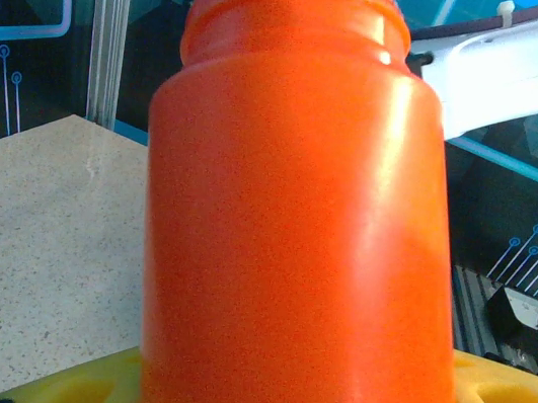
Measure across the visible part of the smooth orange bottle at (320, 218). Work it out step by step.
Physical size ≈ 4.5 cm
Edge pixels: (147, 218), (447, 218)
Size in the image = 447 - 147 = 300 px
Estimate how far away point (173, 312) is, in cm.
5.2
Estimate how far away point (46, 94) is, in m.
0.625
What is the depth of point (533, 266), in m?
0.694
